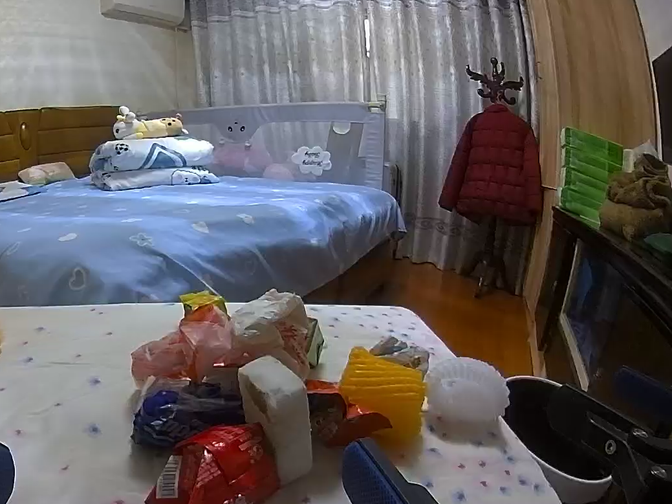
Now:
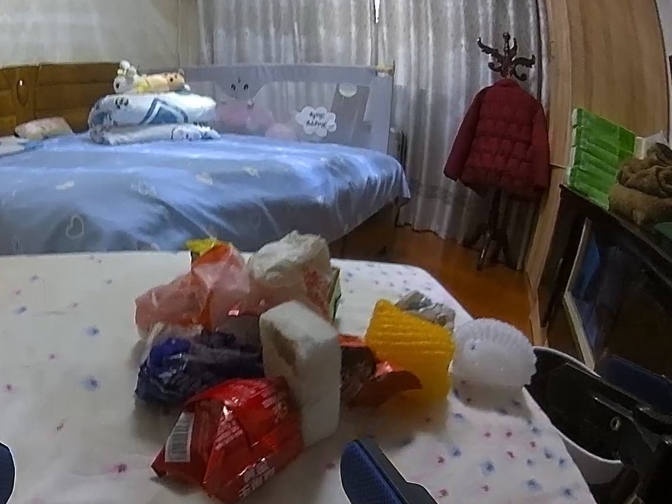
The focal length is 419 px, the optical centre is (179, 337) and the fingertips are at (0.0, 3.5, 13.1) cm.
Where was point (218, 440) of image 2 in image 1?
[199, 479]
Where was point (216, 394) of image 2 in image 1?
[200, 439]
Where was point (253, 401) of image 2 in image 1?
[232, 445]
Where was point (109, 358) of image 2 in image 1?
[109, 405]
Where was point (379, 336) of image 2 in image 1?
[352, 381]
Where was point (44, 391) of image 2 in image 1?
[51, 436]
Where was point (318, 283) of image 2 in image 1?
[295, 335]
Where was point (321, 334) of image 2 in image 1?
[290, 386]
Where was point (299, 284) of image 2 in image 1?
[275, 340]
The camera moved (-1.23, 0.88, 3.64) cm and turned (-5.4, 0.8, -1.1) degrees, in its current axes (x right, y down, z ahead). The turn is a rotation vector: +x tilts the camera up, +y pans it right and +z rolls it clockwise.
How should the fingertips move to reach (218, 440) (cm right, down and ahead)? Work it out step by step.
Same point in image 1: (199, 479)
Lens distortion: small
Corrected for the turn = (199, 479) rotated by (5.4, -0.8, 1.1) degrees = (190, 436)
Parallax in x = 190 - 218 = -28 px
Pixels from centre = 190 - 179 = 11 px
Depth = (focal length * move right - pixels from centre * move ahead) / parallax = (419 * (-1.23) - 11 * 3.64) / (-28) = (-515.37 - 40.04) / (-28) = -555.41 / (-28) = 19.8 cm
Right of the camera = (x - centre x) * depth / focal length = (218 - 179) * 19.8 / 419 = 1.8 cm
Down from the camera = (y - centre y) * depth / focal length = (440 - 337) * 19.8 / 419 = 4.9 cm
From the fingertips = (right, down, depth) - fingertips = (1.8, 4.9, 19.8) - (0.0, 3.5, 13.1) = (1.8, 1.4, 6.7) cm
Between the fingers? no
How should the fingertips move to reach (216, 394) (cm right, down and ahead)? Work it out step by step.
Same point in image 1: (200, 439)
Lens distortion: small
Corrected for the turn = (200, 439) rotated by (5.4, -0.8, 1.1) degrees = (192, 398)
Parallax in x = 192 - 216 = -24 px
Pixels from centre = 192 - 179 = 13 px
Depth = (focal length * move right - pixels from centre * move ahead) / parallax = (419 * (-1.23) - 13 * 3.64) / (-24) = (-515.37 - 47.32) / (-24) = -562.69 / (-24) = 23.4 cm
Right of the camera = (x - centre x) * depth / focal length = (216 - 179) * 23.4 / 419 = 2.1 cm
Down from the camera = (y - centre y) * depth / focal length = (394 - 337) * 23.4 / 419 = 3.2 cm
From the fingertips = (right, down, depth) - fingertips = (2.1, 3.2, 23.4) - (0.0, 3.5, 13.1) = (2.1, -0.3, 10.3) cm
Between the fingers? no
